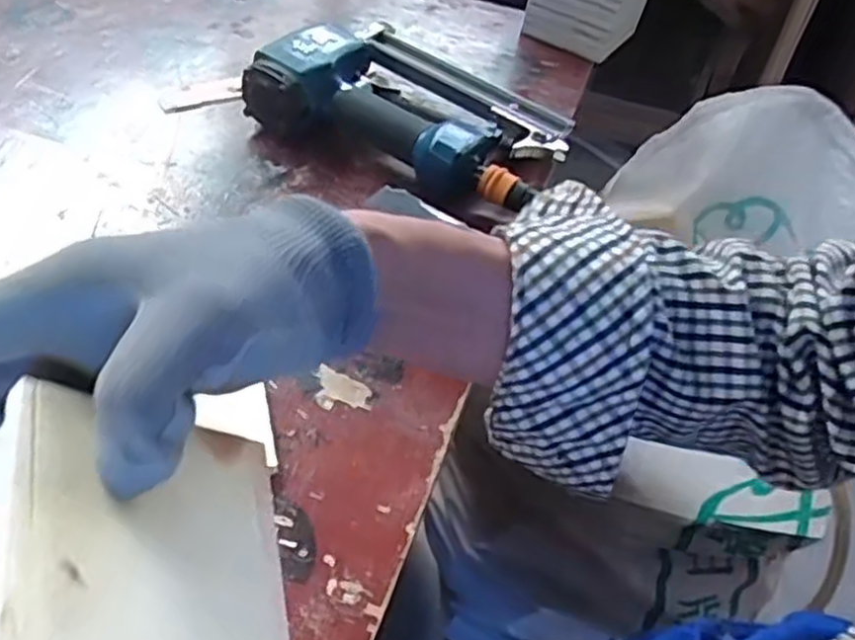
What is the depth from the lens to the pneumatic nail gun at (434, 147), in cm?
62.5
